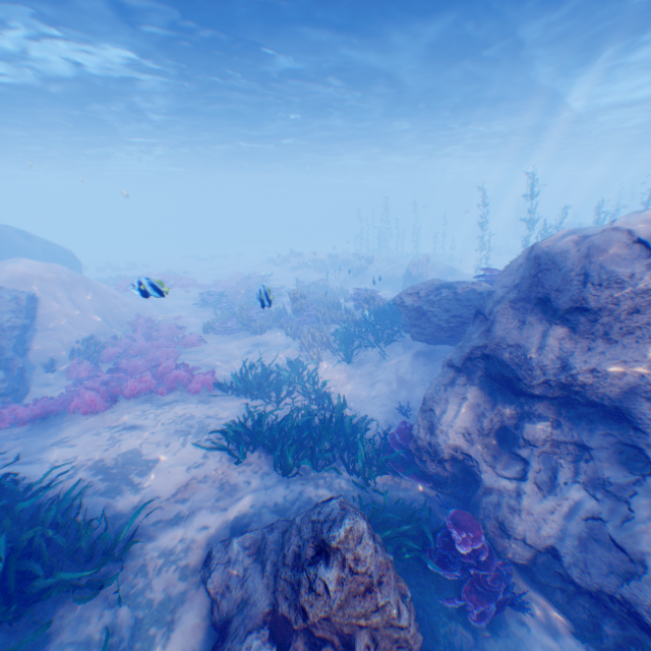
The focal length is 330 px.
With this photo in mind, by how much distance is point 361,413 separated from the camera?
416 inches

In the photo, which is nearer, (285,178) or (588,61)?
(588,61)

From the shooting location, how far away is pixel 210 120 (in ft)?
79.9

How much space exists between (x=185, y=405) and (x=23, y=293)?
9.39 metres

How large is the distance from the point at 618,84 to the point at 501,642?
2788 cm

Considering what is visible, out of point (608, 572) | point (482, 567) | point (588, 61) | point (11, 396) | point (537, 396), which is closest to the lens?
point (608, 572)

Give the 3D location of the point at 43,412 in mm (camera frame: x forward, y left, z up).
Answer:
(9039, 7839, -2415)

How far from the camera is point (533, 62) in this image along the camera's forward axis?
633 inches

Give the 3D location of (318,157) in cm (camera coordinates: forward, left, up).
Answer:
(4031, 82, 2085)

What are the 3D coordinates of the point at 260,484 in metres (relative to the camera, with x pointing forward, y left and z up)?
(7.00, 1.39, -3.43)

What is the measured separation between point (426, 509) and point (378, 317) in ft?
27.4

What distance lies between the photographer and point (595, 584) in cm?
504

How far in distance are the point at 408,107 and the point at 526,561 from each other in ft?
83.5

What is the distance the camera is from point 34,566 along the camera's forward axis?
464 centimetres

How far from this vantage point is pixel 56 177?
5328cm

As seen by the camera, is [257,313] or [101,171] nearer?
[257,313]

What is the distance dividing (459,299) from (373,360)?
4161 mm

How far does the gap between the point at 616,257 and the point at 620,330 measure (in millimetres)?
1212

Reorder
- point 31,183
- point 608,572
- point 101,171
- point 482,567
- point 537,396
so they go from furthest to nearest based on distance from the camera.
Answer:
point 31,183 → point 101,171 → point 537,396 → point 482,567 → point 608,572

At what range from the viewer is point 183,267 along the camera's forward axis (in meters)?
39.8

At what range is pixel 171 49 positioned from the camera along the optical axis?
14078mm

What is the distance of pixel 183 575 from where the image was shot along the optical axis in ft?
17.2
